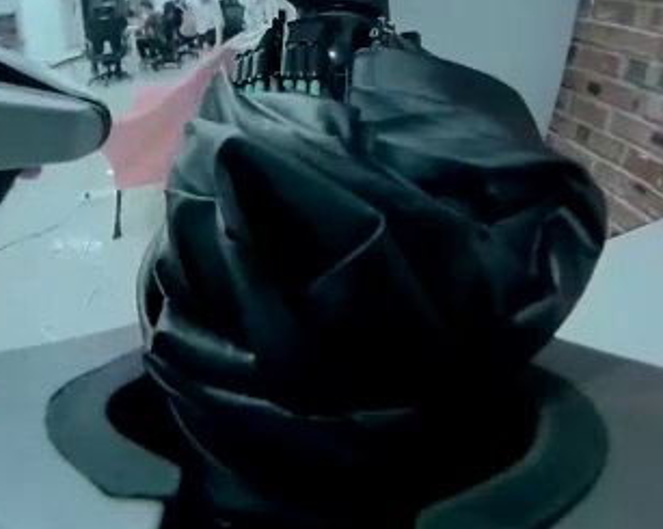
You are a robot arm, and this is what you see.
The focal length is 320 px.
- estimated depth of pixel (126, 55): 11.5 ft.
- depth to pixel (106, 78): 11.3 ft.
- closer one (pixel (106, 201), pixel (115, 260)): Pixel (115, 260).
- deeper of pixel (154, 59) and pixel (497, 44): Pixel (154, 59).
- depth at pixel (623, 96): 1.6 ft.
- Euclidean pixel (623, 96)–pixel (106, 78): 17.3 ft.
